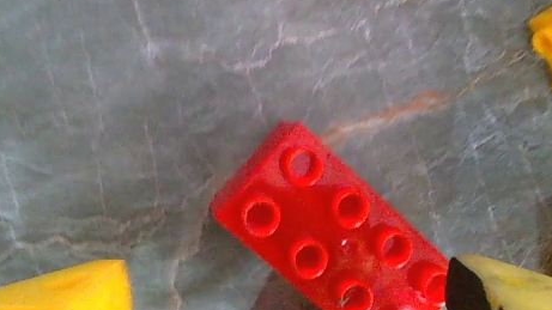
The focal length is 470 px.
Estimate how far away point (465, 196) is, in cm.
14.8
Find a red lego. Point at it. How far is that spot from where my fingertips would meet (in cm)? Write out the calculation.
Where the fingertips would meet: pixel (283, 281), depth ≈ 9.4 cm
Red lego: pixel (296, 205), depth ≈ 11.5 cm
Forward = object depth − fingertip depth = 11.5 − 9.4 = 2.1 cm
Right of the fingertips ≈ 0.3 cm
Down from the fingertips ≈ -1.1 cm
Distance = √(forward² + right² + down²) = √(2.1² + 0.3² + (-1.1)²) = 2.4 cm
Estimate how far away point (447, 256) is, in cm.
14.6
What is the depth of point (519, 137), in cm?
15.2
